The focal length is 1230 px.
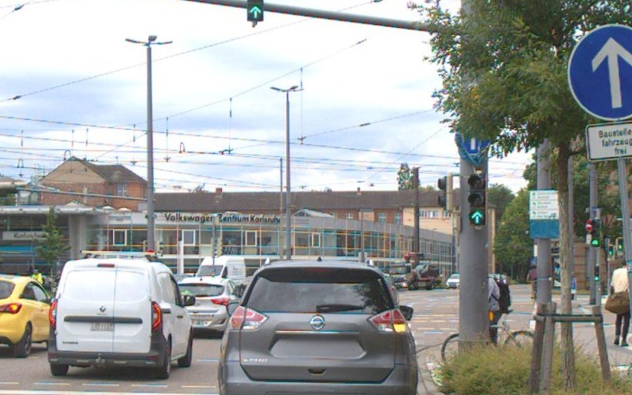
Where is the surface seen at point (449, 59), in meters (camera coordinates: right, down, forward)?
(1.35, -1.33, 12.71)

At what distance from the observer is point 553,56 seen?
39.4 ft

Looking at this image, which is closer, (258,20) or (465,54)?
(465,54)

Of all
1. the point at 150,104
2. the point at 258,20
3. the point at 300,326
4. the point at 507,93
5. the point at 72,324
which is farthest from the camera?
the point at 150,104

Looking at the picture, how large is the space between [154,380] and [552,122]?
28.1ft

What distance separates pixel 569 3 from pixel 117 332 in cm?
900

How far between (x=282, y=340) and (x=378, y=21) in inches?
421

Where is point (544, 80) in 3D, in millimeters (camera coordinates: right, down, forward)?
(1846, -899, 10121)

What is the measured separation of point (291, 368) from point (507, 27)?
4.21 m

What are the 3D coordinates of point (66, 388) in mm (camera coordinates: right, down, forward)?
(-3416, 2486, 16638)

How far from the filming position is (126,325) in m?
17.8

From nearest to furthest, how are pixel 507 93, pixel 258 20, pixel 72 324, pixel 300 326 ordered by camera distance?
1. pixel 300 326
2. pixel 507 93
3. pixel 72 324
4. pixel 258 20

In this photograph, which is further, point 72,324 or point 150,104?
point 150,104

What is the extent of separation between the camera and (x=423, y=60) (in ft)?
41.8

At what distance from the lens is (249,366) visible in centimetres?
1037

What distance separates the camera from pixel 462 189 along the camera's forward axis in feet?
66.4

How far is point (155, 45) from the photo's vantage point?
6822 centimetres

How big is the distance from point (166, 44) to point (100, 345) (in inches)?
2047

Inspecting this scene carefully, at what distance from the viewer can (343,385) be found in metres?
10.2

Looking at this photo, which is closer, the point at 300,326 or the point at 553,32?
the point at 300,326

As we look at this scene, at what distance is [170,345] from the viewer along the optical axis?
1871cm

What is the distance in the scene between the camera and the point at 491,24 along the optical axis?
12753mm

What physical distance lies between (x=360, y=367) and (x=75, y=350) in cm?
843
